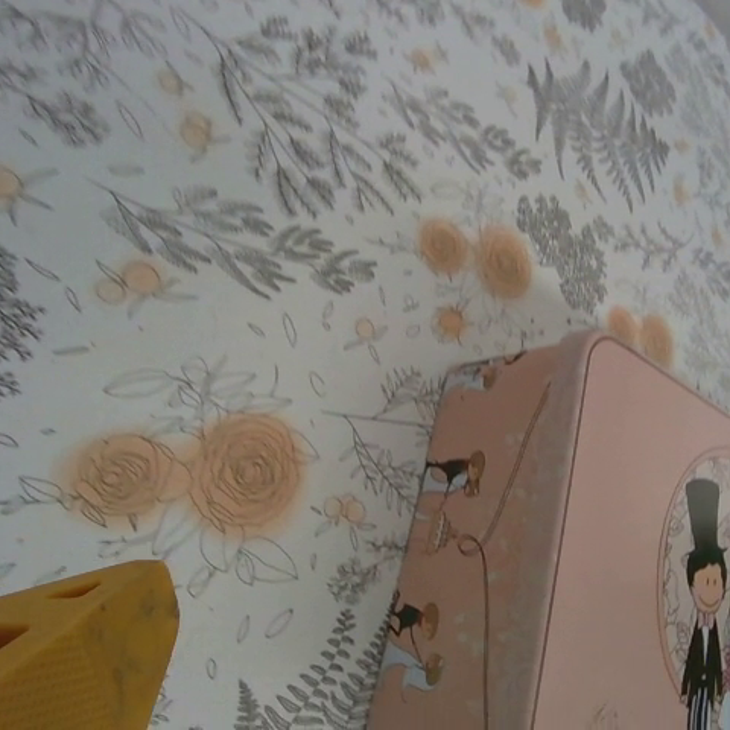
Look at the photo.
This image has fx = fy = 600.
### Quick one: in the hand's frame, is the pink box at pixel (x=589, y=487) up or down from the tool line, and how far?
5.8cm down.

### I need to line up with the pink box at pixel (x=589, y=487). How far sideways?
4.7cm right.

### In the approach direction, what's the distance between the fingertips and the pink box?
10.4cm.

